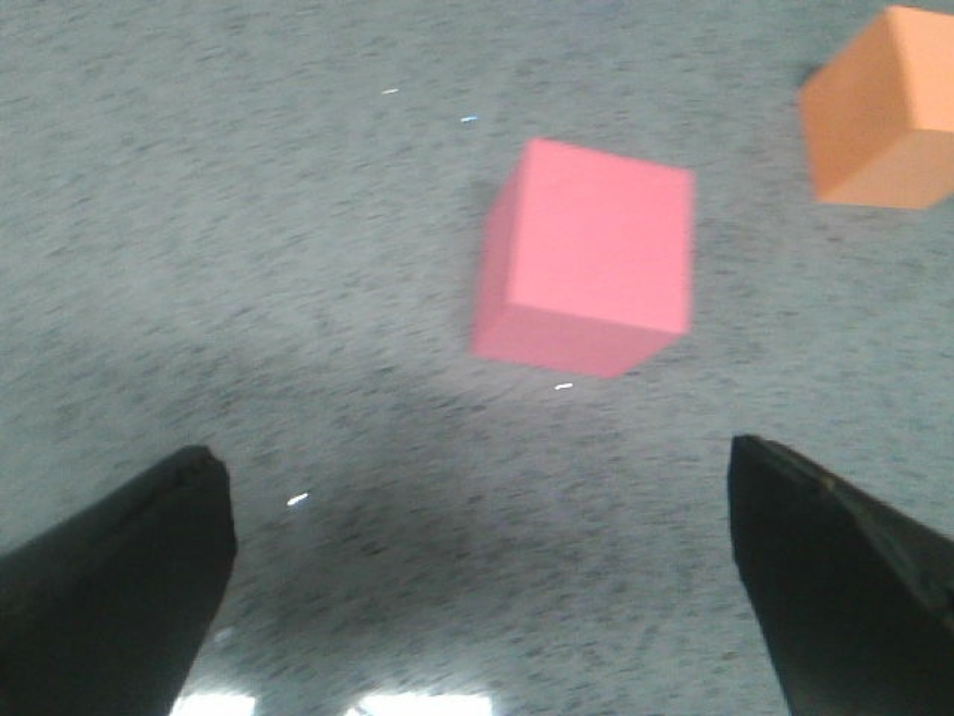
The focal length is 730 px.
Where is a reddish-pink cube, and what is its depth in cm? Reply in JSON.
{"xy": [588, 239], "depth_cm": 23.9}
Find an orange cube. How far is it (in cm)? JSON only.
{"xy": [875, 108], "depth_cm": 31.0}
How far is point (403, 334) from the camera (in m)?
0.279
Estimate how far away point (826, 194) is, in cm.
33.9
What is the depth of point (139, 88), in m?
0.289
